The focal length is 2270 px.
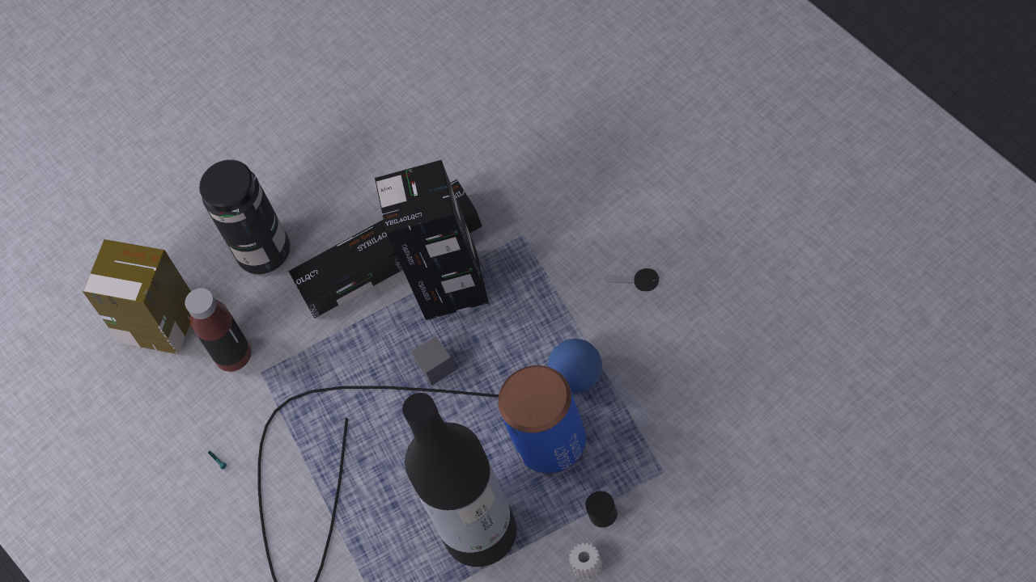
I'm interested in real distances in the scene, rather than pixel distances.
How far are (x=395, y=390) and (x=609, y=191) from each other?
32.1 cm

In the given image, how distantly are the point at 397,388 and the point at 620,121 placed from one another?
15.55 inches

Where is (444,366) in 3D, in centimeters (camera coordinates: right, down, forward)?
(-7.7, 8.0, 238.6)

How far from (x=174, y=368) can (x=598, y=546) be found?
1.706ft

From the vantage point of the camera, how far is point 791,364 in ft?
7.682

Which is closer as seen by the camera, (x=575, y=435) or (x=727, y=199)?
(x=575, y=435)

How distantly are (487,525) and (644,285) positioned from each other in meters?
0.345

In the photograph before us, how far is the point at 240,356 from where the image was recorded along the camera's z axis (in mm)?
2435

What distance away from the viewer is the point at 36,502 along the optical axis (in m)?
2.418

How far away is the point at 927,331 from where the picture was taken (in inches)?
91.85

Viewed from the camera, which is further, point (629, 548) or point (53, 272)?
point (53, 272)

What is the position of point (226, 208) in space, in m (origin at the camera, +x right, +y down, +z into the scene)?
(-0.306, -0.086, 2.377)

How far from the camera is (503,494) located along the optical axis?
2.255 metres

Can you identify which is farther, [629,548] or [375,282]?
[375,282]

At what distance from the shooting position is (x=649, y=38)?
8.408ft

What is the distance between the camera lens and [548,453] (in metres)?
2.283

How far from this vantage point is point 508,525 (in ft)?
7.443
